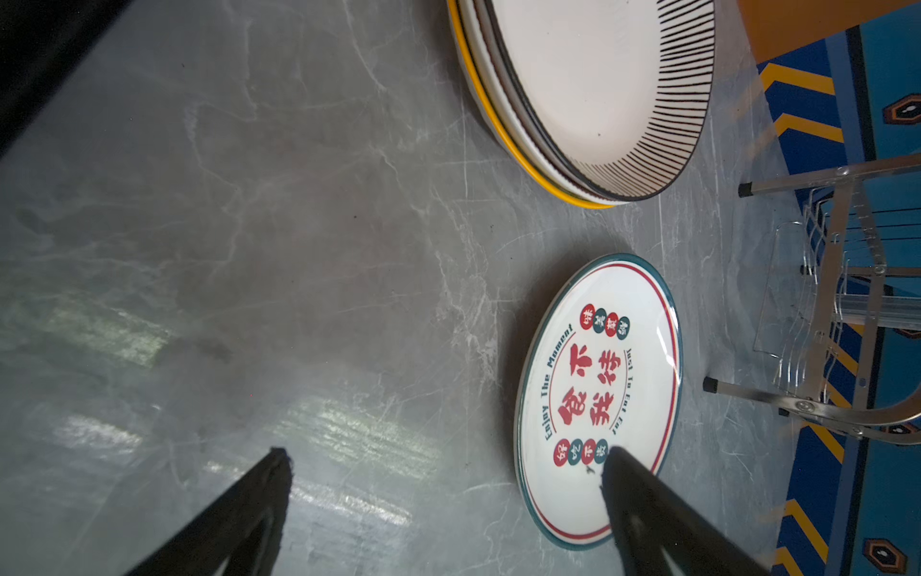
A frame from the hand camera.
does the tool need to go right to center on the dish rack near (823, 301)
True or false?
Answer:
true
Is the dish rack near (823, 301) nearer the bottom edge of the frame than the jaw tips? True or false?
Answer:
False.
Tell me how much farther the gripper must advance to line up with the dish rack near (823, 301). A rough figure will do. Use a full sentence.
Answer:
The along-axis distance from the fingertips to the dish rack near (823, 301) works out to 21 cm.
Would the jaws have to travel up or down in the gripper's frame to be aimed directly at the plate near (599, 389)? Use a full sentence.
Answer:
To aim directly at the plate near (599, 389), the end effector must shift, in its own frame, down.
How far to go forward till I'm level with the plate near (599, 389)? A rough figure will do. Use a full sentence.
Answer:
To be level with the plate near (599, 389), the gripper must still advance 12 cm.
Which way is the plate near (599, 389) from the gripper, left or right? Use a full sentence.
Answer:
With respect to the fingers, the plate near (599, 389) is located on the right.
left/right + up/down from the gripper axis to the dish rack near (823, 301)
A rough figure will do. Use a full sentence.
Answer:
The in-plane displacement from the gripper axis to the dish rack near (823, 301) amounts to 36 cm to the right and 7 cm down.
